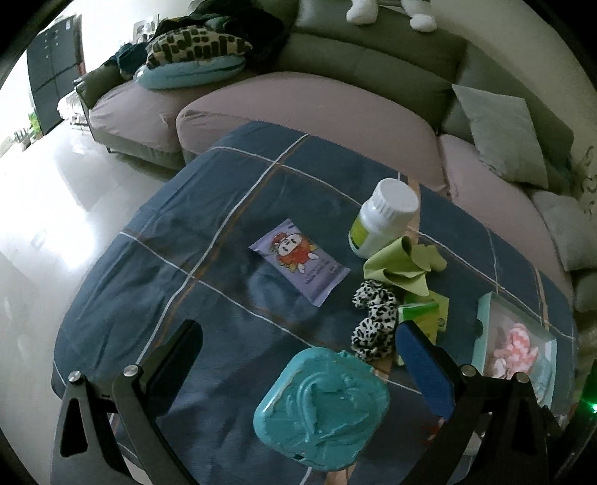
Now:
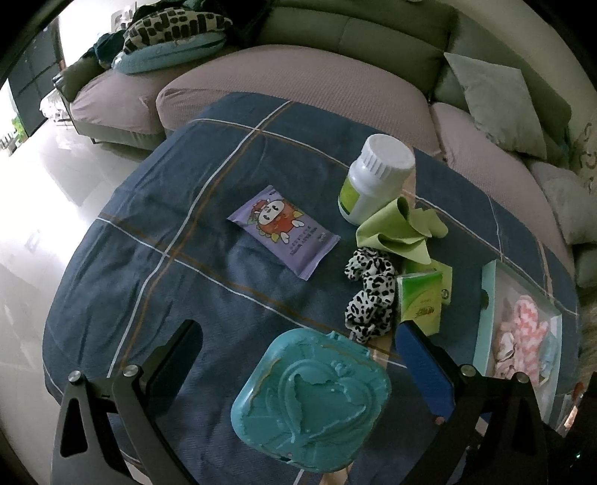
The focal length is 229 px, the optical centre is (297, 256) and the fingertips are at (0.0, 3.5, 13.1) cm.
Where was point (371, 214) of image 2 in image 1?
[378, 250]
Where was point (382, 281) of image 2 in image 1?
[385, 310]
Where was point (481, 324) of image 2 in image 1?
[475, 351]
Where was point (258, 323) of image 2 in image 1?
[275, 342]
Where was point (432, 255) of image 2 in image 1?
[430, 288]
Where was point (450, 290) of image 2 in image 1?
[446, 319]
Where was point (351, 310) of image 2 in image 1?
[357, 334]
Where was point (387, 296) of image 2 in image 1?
[388, 323]
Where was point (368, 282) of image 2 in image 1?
[373, 311]
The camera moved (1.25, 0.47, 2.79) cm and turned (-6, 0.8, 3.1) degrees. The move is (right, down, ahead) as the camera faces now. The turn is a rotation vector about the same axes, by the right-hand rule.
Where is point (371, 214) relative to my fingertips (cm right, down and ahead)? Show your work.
Match in image 1: (378, 250)
Lens distortion: small
Without the rotation = (378, 250) rotated by (6, -0.8, -3.1) degrees = (374, 222)
Parallax in y = 222 - 214 = 8 px, too small to triangulate
Depth by eye ≈ 22.5 cm
Right of the camera ≈ 7.6 cm
Down from the camera ≈ -4.3 cm
Offset = (right, down, depth) - fingertips = (7.6, -4.3, 22.5) - (0.0, 3.5, 13.1) = (7.6, -7.8, 9.4) cm
Between the fingers? no
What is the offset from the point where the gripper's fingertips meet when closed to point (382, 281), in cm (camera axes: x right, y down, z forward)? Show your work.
Match in image 1: (385, 310)
Lens distortion: small
Without the rotation = (385, 310) rotated by (6, -0.8, -3.1) degrees = (382, 280)
Parallax in y = 280 - 281 = -1 px, too small to triangulate
Depth by eye ≈ 18.6 cm
Right of the camera ≈ 7.2 cm
Down from the camera ≈ 2.2 cm
Offset = (right, down, depth) - fingertips = (7.2, 2.2, 18.6) - (0.0, 3.5, 13.1) = (7.2, -1.3, 5.5) cm
Between the fingers? no
